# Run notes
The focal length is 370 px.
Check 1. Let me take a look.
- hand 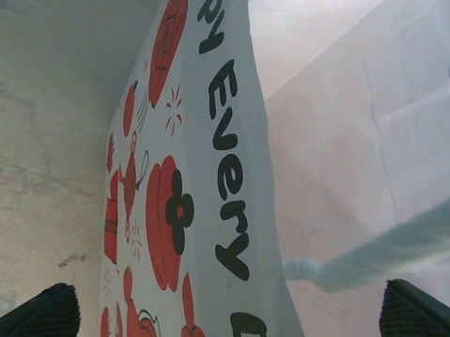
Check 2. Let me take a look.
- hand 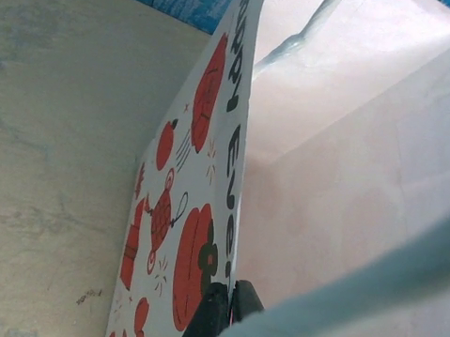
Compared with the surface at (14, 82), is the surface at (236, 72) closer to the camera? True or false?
true
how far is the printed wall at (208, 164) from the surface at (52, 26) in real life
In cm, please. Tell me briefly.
Somewhere around 33.7 cm.
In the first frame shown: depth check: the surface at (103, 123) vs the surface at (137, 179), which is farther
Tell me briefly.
The surface at (103, 123), I'd say.
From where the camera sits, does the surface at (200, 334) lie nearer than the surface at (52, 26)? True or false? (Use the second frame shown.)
true
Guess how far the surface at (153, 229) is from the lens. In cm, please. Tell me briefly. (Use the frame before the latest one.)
Depth: 16.6 cm.
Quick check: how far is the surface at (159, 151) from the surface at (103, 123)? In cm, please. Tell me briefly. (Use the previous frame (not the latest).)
Estimated: 20.5 cm.
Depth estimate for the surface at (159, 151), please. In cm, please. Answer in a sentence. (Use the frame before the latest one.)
The camera is 16.5 cm from the surface at (159, 151).
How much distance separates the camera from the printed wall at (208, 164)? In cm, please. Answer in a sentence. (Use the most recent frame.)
It's about 14.1 cm away.
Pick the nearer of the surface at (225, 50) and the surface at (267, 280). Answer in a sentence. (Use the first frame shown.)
It looks like the surface at (267, 280) is nearer.
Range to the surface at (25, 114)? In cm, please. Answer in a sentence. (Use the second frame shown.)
The depth is 34.3 cm.
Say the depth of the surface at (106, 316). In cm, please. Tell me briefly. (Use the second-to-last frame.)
About 26.9 cm.
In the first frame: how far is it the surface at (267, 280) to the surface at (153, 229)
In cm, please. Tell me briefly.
Close to 8.9 cm.
